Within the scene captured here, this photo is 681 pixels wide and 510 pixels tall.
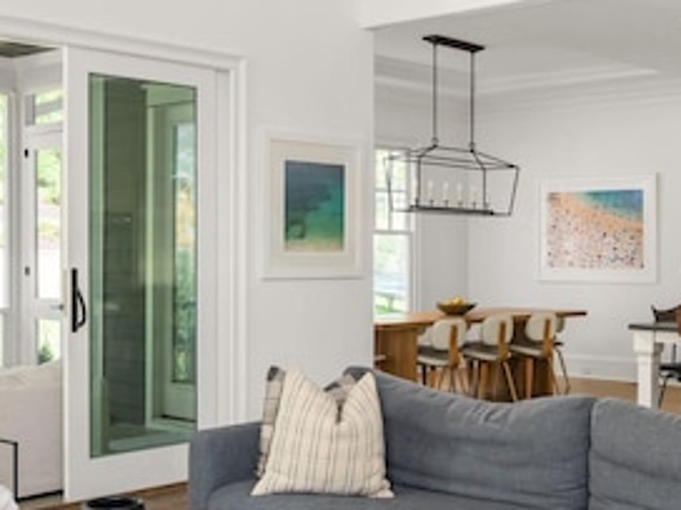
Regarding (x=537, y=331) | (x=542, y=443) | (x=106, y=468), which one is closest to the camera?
(x=542, y=443)

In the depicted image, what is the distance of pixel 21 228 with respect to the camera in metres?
9.24

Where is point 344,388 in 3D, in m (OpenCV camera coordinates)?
(0.01, 0.46, 4.05)

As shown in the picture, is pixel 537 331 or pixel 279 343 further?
pixel 537 331

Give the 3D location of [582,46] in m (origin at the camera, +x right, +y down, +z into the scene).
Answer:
(1.71, -1.48, 8.35)

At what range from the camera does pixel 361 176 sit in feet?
22.8

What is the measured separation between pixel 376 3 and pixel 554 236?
195 inches

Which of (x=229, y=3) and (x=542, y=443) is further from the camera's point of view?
(x=229, y=3)

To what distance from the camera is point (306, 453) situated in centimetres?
384

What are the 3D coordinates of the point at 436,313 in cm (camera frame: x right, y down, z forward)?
(81, 49, 988)

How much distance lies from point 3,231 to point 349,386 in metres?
5.81

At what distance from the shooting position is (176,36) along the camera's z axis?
607 cm

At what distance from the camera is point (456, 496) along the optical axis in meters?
3.78

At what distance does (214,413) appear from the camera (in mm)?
6348

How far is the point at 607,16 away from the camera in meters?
7.29

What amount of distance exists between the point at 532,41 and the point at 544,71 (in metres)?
2.13

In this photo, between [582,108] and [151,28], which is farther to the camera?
[582,108]

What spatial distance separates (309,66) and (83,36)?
1.37 m

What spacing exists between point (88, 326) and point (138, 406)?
52 centimetres

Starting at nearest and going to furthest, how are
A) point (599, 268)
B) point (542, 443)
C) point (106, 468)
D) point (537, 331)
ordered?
point (542, 443) → point (106, 468) → point (537, 331) → point (599, 268)

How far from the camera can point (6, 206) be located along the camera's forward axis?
364 inches

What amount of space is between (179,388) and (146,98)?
4.80ft

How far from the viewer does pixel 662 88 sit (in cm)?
1021
